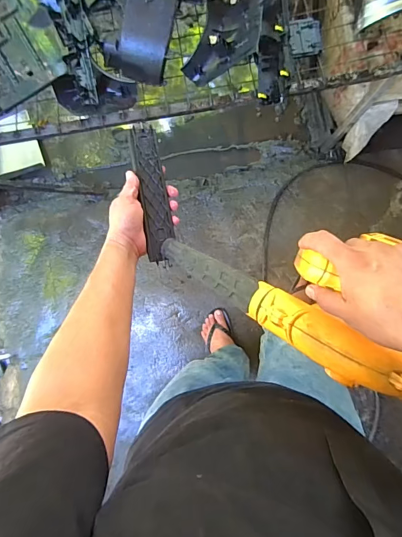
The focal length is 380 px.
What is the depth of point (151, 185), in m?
0.614
